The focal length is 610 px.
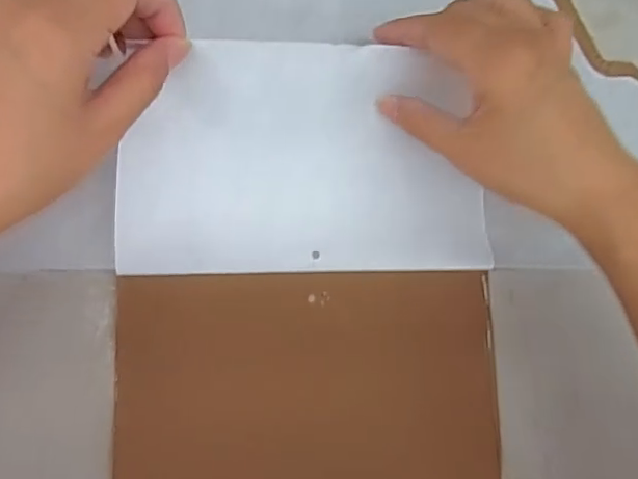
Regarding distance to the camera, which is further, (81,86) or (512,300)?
(512,300)

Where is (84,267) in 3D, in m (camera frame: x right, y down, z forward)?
(-0.121, 0.014, 0.310)

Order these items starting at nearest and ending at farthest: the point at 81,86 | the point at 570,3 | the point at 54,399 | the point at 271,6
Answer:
the point at 81,86
the point at 54,399
the point at 271,6
the point at 570,3

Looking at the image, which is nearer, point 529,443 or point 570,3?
point 529,443

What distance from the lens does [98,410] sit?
0.31m

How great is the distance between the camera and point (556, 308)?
1.177ft

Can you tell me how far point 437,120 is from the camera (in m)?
0.31

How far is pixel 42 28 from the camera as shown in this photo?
20.5cm

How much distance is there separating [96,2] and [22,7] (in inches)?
0.99

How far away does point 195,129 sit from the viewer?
0.964 ft

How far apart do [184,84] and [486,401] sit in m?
0.23

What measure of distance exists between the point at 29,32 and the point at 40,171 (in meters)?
0.05

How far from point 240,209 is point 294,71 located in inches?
2.95

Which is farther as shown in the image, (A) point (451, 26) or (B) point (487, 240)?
(B) point (487, 240)

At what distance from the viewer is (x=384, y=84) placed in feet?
1.05

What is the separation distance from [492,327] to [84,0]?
0.26 meters

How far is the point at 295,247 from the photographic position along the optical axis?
1.073 feet

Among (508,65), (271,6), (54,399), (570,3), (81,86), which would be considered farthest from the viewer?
(570,3)

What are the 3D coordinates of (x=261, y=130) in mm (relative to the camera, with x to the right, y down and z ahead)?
(-29, -55, 305)

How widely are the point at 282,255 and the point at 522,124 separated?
5.30 inches

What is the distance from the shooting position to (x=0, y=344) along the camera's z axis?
0.31 meters

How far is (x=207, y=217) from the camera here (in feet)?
1.02

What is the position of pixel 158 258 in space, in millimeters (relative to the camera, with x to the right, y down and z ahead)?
(-82, 9, 309)
